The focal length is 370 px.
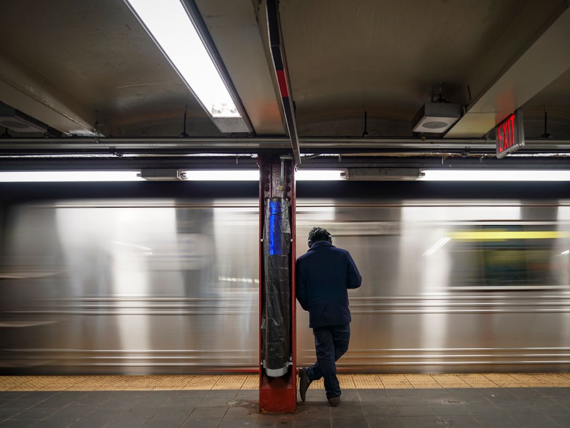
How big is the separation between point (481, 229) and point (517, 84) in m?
2.53

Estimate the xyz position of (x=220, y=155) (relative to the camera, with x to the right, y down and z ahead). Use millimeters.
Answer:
(-772, -692, 4481)

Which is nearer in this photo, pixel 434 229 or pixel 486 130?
pixel 486 130

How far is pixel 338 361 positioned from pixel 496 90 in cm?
352

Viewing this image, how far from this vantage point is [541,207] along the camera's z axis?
16.0 ft

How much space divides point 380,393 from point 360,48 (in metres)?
3.43

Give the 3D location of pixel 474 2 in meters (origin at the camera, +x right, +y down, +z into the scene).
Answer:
(1.24, -1.37, 2.42)

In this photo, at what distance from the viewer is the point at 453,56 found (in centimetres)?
302

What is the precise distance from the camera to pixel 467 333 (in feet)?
15.6

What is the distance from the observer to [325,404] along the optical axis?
3729 mm

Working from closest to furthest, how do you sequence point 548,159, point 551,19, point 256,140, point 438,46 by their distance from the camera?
1. point 551,19
2. point 438,46
3. point 256,140
4. point 548,159

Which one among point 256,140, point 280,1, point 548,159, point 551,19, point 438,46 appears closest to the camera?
point 551,19

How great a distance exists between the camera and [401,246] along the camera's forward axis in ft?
15.9

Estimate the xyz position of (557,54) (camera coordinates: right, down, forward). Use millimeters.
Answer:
(1734, -1011, 2353)

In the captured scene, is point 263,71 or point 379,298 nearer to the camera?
point 263,71

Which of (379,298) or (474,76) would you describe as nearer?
(474,76)

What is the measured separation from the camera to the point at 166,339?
15.7 feet

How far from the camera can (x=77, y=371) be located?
483cm

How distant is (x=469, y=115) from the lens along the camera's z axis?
3294mm

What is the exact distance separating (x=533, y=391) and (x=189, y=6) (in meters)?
4.86

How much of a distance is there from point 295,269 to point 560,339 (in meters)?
3.75

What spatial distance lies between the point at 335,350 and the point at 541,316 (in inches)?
118

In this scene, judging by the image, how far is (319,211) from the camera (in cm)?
491
